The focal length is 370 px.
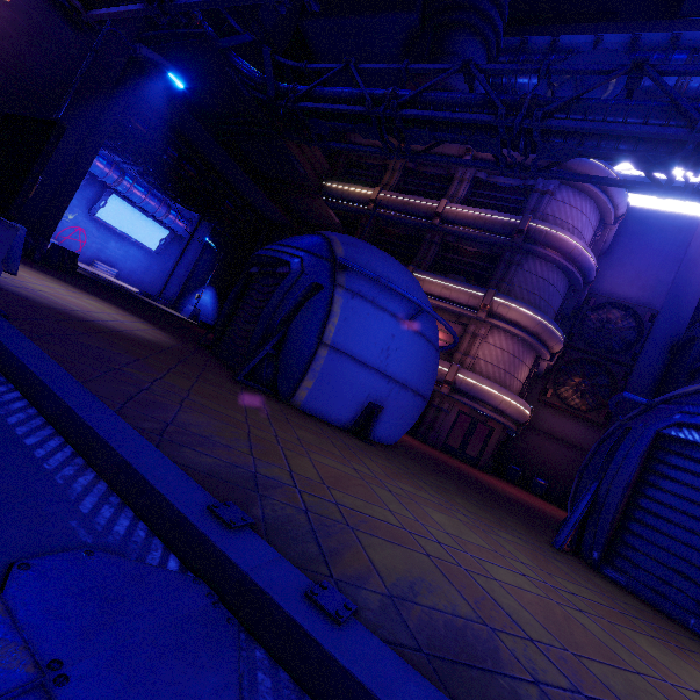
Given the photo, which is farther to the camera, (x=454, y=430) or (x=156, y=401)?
(x=454, y=430)

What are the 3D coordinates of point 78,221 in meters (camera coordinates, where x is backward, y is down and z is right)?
(-33.73, -11.77, -24.90)

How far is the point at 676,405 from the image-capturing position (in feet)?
25.4

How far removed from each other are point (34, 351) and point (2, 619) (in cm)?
321

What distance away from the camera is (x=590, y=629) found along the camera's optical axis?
3.72m

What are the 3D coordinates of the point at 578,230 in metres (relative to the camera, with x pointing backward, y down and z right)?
(-22.02, -6.92, 13.26)

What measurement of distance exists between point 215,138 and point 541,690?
2345 centimetres

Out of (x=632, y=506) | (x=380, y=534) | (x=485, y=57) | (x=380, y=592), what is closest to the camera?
(x=380, y=592)

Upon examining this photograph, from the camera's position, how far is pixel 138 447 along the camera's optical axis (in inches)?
104

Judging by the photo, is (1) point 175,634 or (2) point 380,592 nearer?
(1) point 175,634

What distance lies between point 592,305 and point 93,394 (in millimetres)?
30013

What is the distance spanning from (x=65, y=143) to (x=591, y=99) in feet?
61.3

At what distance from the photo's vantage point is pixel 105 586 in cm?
151

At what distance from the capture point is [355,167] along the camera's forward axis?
2875cm

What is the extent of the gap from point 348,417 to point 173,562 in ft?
24.8

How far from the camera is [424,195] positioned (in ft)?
84.4

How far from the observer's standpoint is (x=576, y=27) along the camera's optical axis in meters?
30.3

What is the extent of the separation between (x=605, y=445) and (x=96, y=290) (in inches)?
664

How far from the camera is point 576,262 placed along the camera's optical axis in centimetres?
2134

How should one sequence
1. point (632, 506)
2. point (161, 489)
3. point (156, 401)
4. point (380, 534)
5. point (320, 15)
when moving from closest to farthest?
point (161, 489) → point (380, 534) → point (156, 401) → point (632, 506) → point (320, 15)

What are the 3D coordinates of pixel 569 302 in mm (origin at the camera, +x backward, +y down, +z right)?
(-23331, -2920, 13537)

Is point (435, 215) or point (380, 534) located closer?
point (380, 534)

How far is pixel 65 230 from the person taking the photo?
33.2 meters
